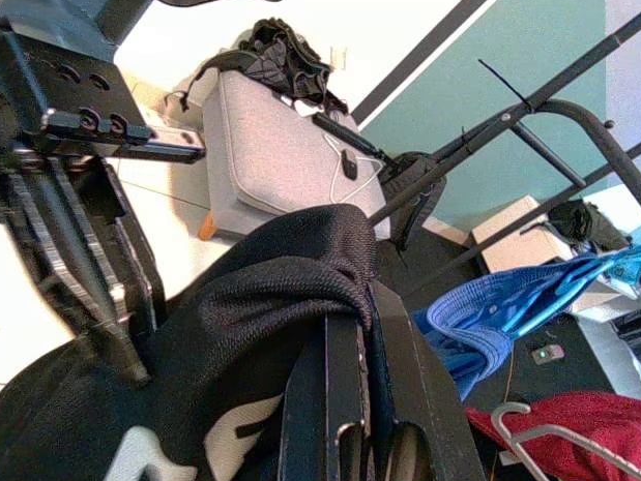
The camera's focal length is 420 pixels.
the spot at x=191, y=387 camera range: 4 inches
the spot at x=358, y=140 depth: 47 inches
the spot at x=127, y=130 compared to the spot at x=17, y=62, nearer: the spot at x=17, y=62
the spot at x=266, y=245 compared to the spot at x=446, y=450, nearer: the spot at x=446, y=450
Euclidean distance the spot at x=366, y=475 to the spot at x=191, y=387: 2 inches
line length the spot at x=358, y=140 to the spot at x=127, y=130: 43 inches
